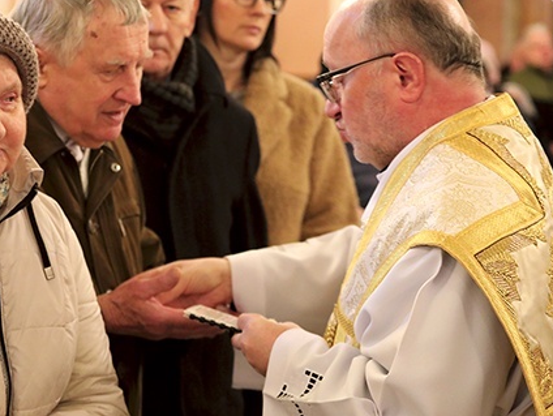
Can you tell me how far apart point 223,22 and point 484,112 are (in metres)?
2.65

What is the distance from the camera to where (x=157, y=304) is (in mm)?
5068

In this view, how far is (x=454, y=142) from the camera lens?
4.41 meters

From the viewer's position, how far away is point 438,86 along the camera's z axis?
4.46 m

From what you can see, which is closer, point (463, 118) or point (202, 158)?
point (463, 118)

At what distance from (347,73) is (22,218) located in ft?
2.38

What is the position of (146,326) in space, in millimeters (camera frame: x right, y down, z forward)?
(-281, 257, 5116)

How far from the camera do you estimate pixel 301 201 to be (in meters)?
7.01

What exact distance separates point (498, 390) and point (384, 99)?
64 cm

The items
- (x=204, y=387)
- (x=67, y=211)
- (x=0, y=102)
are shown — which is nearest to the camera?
(x=0, y=102)

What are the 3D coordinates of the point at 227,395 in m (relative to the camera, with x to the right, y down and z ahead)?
(-0.12, 0.48, 6.01)

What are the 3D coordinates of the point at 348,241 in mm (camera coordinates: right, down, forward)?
(181, 85, 5904)

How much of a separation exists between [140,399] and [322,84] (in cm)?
101

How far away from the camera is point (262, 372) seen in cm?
451

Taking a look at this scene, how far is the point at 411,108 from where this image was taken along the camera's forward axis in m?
4.48

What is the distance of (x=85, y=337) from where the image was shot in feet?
14.1

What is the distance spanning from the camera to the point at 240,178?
247 inches

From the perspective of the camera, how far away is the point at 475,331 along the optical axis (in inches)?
161

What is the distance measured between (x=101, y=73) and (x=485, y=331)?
1.18m

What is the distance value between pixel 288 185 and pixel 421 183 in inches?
104

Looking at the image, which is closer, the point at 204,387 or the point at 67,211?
the point at 67,211

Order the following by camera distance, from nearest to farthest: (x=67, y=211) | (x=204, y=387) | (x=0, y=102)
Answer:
1. (x=0, y=102)
2. (x=67, y=211)
3. (x=204, y=387)
